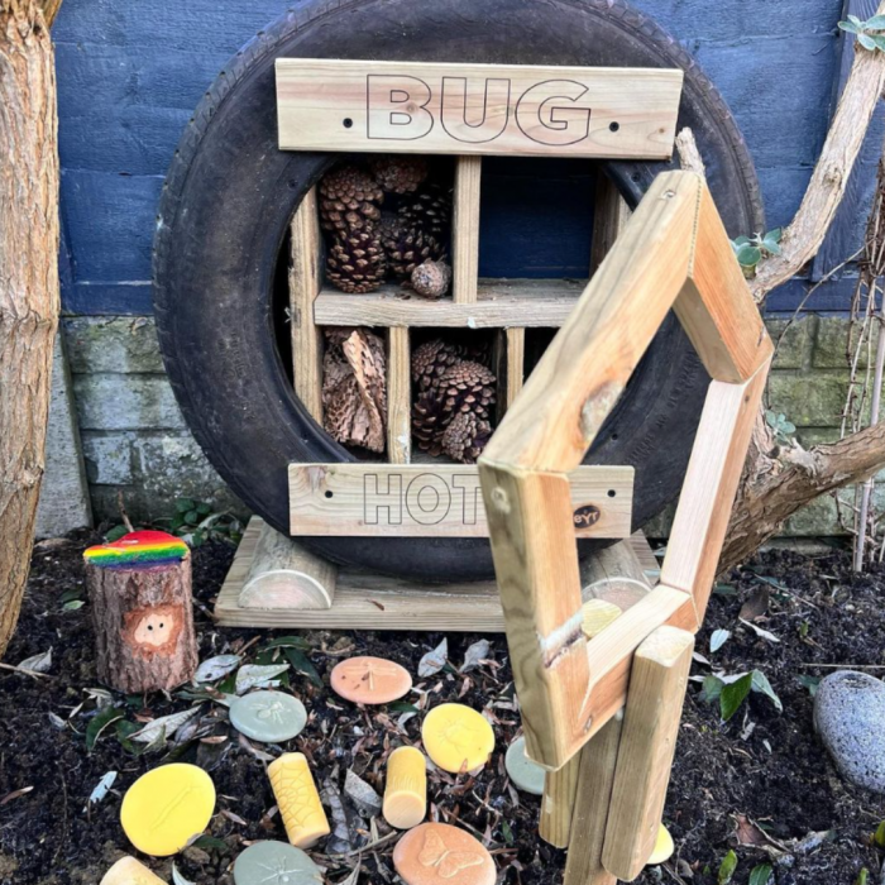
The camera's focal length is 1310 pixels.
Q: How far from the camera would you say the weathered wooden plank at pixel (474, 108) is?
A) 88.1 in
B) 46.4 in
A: B
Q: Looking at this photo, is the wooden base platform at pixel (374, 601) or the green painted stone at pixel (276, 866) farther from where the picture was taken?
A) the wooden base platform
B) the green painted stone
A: A
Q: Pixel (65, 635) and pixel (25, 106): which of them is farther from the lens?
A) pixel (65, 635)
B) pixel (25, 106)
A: A
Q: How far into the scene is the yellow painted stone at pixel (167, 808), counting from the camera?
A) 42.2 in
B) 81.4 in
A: A
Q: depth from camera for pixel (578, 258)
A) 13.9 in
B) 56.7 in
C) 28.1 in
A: B
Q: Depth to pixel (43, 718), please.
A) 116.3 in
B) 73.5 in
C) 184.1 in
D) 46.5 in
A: D
